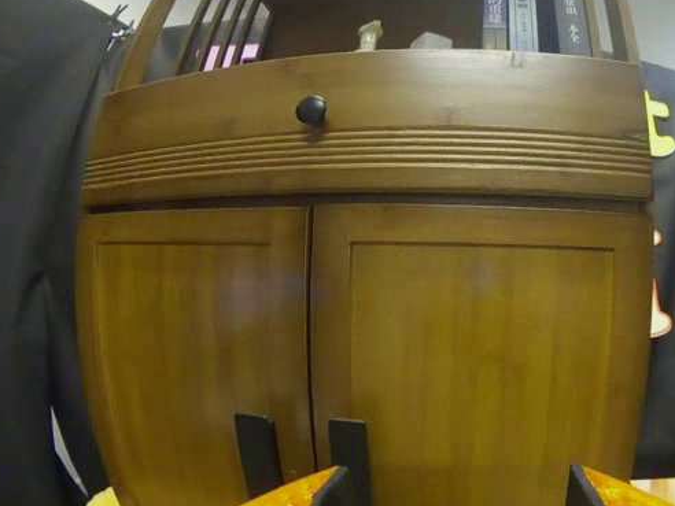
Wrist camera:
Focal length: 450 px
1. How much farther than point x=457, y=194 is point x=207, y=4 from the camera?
Approx. 251 mm
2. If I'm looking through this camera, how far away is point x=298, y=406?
Approx. 353 mm
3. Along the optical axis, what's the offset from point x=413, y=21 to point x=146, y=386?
Approx. -324 mm
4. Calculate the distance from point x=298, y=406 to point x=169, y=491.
Approx. 217 mm
